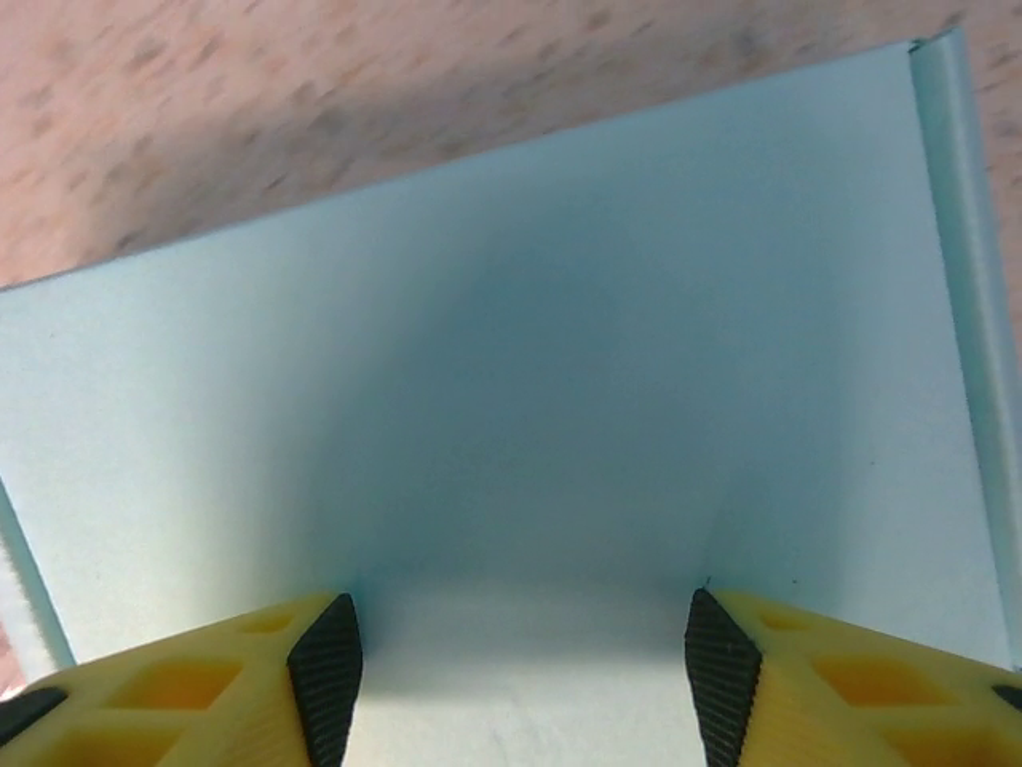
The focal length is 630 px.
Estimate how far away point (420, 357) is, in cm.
9.1
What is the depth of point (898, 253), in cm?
8.9
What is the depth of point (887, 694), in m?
0.068
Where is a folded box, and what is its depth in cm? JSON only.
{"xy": [511, 368], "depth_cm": 9.1}
